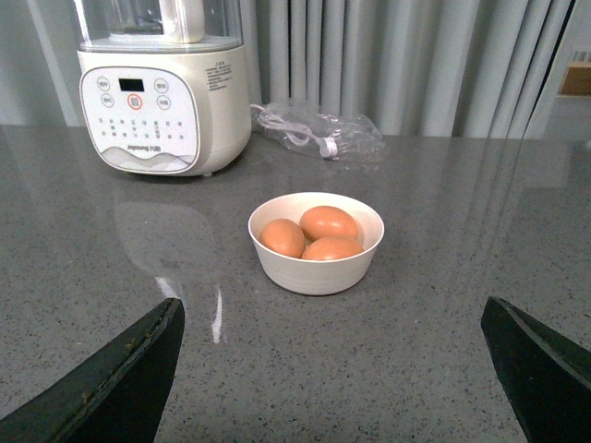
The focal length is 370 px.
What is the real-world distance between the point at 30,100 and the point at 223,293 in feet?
2.44

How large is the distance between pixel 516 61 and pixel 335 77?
0.31m

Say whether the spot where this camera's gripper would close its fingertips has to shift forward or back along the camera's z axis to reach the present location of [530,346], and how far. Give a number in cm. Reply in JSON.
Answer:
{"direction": "back", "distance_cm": 1.9}

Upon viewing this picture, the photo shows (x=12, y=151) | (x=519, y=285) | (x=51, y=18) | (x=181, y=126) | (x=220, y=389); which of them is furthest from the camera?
(x=51, y=18)

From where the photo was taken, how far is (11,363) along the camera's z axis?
251 millimetres

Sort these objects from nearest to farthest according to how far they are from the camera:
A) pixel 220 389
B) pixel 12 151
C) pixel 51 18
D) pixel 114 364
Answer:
pixel 114 364
pixel 220 389
pixel 12 151
pixel 51 18

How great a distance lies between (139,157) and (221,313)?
27.7 centimetres

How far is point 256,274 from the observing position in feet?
1.10

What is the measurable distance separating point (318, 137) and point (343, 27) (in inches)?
7.81

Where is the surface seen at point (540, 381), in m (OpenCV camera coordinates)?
(0.053, 0.034, 0.079)

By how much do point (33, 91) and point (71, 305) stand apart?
0.68 m

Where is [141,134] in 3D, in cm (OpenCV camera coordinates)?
(-19.3, -11.5, 45.6)

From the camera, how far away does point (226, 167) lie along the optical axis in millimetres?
559

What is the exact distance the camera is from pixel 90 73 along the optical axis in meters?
0.43

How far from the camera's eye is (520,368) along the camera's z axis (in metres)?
0.09

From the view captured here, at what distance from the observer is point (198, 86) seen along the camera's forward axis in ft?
1.43

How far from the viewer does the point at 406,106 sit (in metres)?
0.71

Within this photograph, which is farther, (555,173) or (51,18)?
(51,18)

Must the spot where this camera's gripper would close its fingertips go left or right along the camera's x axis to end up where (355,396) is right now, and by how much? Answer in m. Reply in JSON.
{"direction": "right", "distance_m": 0.029}

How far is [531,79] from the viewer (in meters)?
0.64

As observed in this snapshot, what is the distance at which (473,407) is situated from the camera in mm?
225

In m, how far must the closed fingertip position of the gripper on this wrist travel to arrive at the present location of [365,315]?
0.20

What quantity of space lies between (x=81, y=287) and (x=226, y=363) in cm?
16.1

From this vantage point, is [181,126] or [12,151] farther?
[12,151]

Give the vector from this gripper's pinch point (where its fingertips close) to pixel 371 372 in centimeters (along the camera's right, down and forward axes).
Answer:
(4.3, 7.6, 14.6)

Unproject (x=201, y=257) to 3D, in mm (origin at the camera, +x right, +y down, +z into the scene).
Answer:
(-92, 31, 359)

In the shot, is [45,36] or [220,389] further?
[45,36]
